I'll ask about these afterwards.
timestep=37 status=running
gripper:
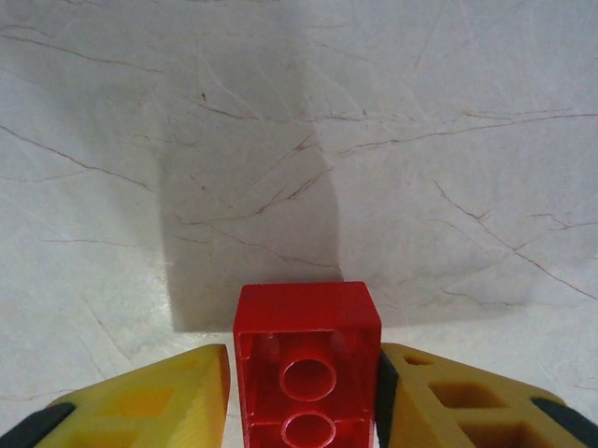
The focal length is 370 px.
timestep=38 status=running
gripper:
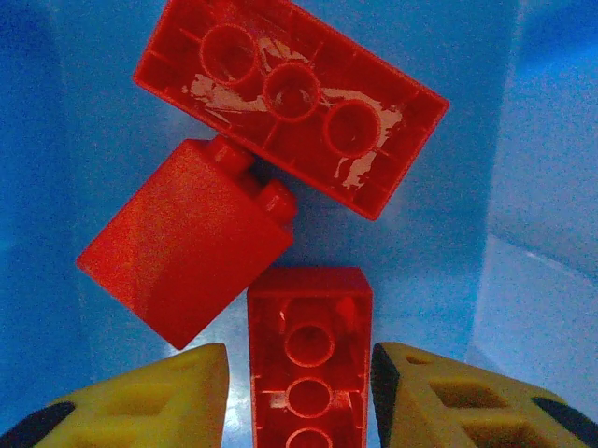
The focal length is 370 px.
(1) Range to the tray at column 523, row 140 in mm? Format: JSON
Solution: {"value_mm": 95}
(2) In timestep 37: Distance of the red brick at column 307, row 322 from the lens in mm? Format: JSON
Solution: {"value_mm": 79}
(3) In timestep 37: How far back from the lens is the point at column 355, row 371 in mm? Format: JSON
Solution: {"value_mm": 86}
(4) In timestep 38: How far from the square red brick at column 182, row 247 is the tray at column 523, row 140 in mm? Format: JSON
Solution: {"value_mm": 90}
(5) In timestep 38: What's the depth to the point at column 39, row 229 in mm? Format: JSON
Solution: {"value_mm": 98}
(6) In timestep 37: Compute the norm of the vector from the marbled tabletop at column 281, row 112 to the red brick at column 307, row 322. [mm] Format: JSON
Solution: {"value_mm": 48}
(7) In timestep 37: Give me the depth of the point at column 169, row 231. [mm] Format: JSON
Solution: {"value_mm": 93}
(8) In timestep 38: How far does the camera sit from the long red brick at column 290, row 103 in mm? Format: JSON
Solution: {"value_mm": 86}
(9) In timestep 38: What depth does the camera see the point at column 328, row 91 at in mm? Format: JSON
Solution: {"value_mm": 87}
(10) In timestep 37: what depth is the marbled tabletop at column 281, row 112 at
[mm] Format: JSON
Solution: {"value_mm": 84}
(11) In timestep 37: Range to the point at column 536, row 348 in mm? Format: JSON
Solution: {"value_mm": 109}
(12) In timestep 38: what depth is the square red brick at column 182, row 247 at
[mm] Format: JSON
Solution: {"value_mm": 81}
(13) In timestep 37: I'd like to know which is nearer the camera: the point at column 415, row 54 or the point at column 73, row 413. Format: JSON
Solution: {"value": "point at column 73, row 413"}
